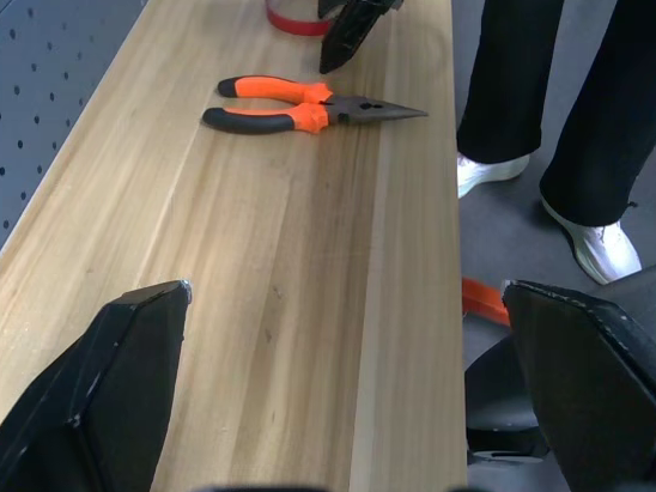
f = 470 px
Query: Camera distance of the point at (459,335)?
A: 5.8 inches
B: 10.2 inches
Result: B
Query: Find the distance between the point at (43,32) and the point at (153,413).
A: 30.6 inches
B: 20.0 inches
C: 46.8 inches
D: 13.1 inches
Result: D
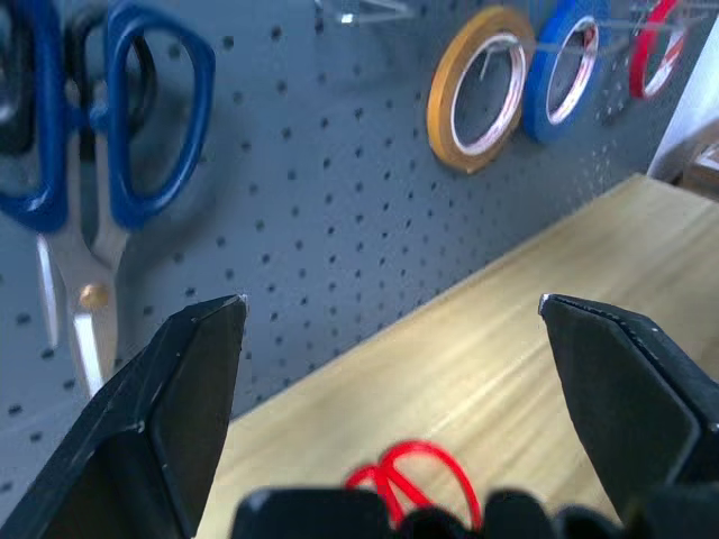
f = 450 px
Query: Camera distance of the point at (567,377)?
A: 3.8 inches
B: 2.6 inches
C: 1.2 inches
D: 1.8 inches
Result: A
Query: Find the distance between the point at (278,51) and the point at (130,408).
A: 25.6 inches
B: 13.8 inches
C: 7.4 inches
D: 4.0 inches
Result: C
